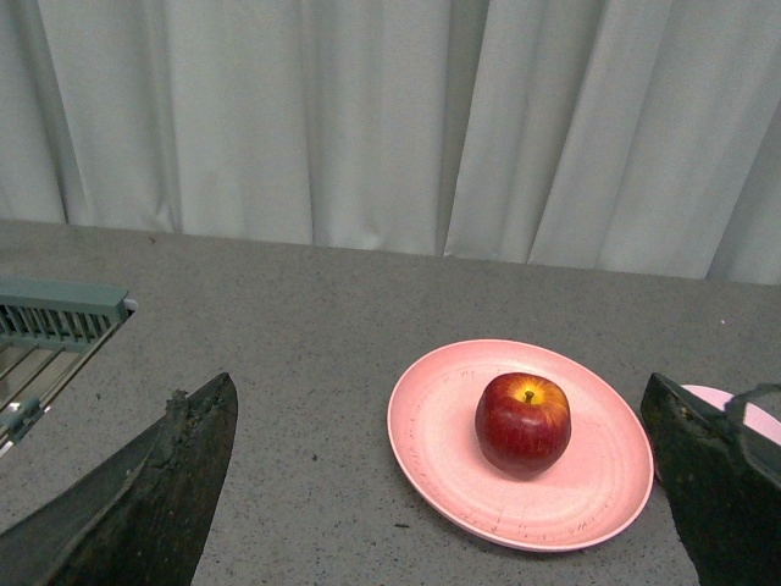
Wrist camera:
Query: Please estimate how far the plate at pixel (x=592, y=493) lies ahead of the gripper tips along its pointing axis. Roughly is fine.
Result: 19 cm.
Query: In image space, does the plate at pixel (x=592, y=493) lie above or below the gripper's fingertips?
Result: Below.
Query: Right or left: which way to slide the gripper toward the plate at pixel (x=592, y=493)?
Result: Right.
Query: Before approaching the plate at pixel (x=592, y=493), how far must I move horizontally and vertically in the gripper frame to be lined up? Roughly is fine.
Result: 16 cm to the right; 27 cm down.
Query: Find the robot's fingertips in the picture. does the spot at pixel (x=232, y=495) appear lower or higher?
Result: Lower.
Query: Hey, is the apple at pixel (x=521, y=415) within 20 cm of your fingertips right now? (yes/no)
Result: No.
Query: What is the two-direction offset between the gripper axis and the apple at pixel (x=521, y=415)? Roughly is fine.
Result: 9 cm to the right; 20 cm down.
